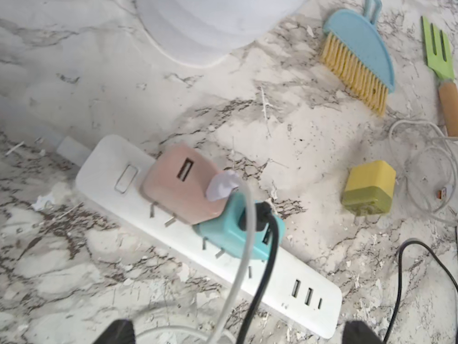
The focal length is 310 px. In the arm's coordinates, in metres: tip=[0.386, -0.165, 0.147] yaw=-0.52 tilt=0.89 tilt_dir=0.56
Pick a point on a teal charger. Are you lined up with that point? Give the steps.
Teal charger: at (232, 231)
Spot straight below the gripper: (133, 289)
Error right in the picture ≈ 0.035 m
Error up in the picture ≈ 0.034 m
Picture right, in the arm's axes = (cos(yaw), sin(yaw)) = (cos(-0.52), sin(-0.52)) = (0.868, -0.497)
Picture up, in the arm's axes = (-sin(yaw), cos(yaw)) = (0.497, 0.868)
Move = error right × picture right + error up × picture up = 0.035 × (0.868, -0.497) + 0.034 × (0.497, 0.868) = (0.047, 0.012) m
Target = tip + move = (0.386, -0.165) + (0.047, 0.012) = (0.433, -0.153) m
Distance to move = √(0.047² + 0.012²) = 0.049 m
Lined up (within 0.02 m)? 0.049 ≥ 0.02, so no
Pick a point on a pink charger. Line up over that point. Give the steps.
Pink charger: at (179, 183)
Spot straight below the gripper: (133, 289)
Error right in the picture ≈ 0.003 m
Error up in the picture ≈ 0.056 m
Picture right, in the arm's axes = (cos(yaw), sin(yaw)) = (cos(-0.52), sin(-0.52)) = (0.868, -0.497)
Picture up, in the arm's axes = (-sin(yaw), cos(yaw)) = (0.497, 0.868)
Move = error right × picture right + error up × picture up = 0.003 × (0.868, -0.497) + 0.056 × (0.497, 0.868) = (0.030, 0.047) m
Target = tip + move = (0.386, -0.165) + (0.030, 0.047) = (0.416, -0.118) m
Distance to move = √(0.030² + 0.047²) = 0.056 m
Lined up to begin with (within 0.02 m)? 0.056 ≥ 0.02, so no
